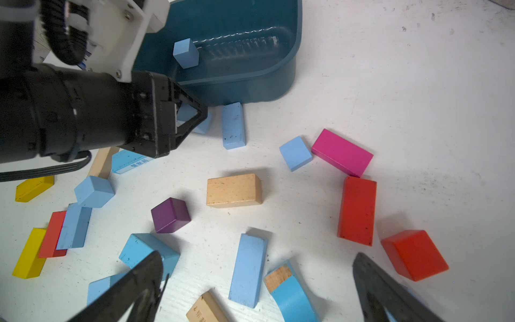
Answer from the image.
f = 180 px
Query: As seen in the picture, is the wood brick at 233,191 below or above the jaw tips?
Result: The wood brick at 233,191 appears above the jaw tips in the picture.
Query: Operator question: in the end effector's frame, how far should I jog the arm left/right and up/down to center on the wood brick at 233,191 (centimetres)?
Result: To center the wood brick at 233,191 on the tool axis, the gripper moves 3.0 cm to the left and 3.4 cm down.
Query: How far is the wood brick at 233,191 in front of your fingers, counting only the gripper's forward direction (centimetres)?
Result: Along where the gripper points, the separation between its tips and the wood brick at 233,191 is 10.7 cm.
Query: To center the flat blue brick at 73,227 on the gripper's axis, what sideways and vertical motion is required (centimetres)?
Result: In the end effector's frame, pointing the fingers straight at the flat blue brick at 73,227 calls for a shift of 26.8 cm to the left and 10.9 cm down.
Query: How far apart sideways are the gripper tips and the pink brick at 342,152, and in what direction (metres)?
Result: Laterally, the pink brick at 342,152 lies away from the gripper tips by 0.094 m to the right.
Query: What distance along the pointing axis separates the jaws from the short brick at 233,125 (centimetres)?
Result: The gripper's remaining advance to be level with the short brick at 233,125 is 18.4 cm.
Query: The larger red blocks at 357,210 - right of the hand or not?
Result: yes
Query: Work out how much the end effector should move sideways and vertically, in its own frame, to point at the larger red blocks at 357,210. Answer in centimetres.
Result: The in-plane displacement from the gripper axis to the larger red blocks at 357,210 amounts to 10.0 cm to the right and 3.7 cm down.
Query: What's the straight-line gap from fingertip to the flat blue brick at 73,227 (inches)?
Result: Right now, the flat blue brick at 73,227 is 12.4 in from the gripper tips.
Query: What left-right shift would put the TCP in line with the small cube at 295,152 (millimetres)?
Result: Relative to the jaws, the side-to-side position of the small cube at 295,152 is 44 mm to the right.
